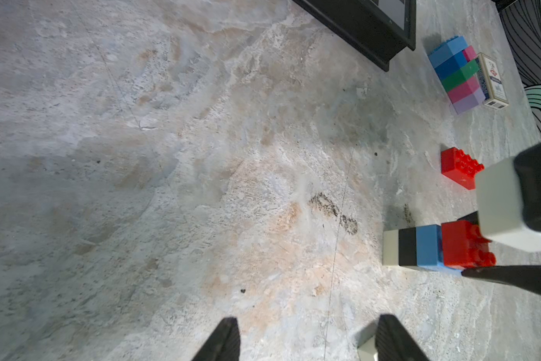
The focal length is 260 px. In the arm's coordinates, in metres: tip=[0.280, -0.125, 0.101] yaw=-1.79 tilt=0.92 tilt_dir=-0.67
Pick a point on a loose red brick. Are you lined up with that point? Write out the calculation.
Loose red brick: at (459, 166)
Going straight down, the gripper lands at: (235, 303)
Error right in the picture ≈ 0.269 m
Error up in the picture ≈ 0.138 m
Picture right, in the arm's axes = (cos(yaw), sin(yaw)) = (cos(-1.79), sin(-1.79)) = (-0.217, -0.976)
Picture up, in the arm's axes = (-sin(yaw), cos(yaw)) = (0.976, -0.217)
Move = error right × picture right + error up × picture up = 0.269 × (-0.217, -0.976) + 0.138 × (0.976, -0.217) = (0.076, -0.292) m
New position = tip + move = (0.280, -0.125) + (0.076, -0.292) = (0.356, -0.417) m
Distance to move = √(0.076² + (-0.292)²) = 0.302 m
Lined up (within 0.02 m)? 0.302 ≥ 0.02, so no
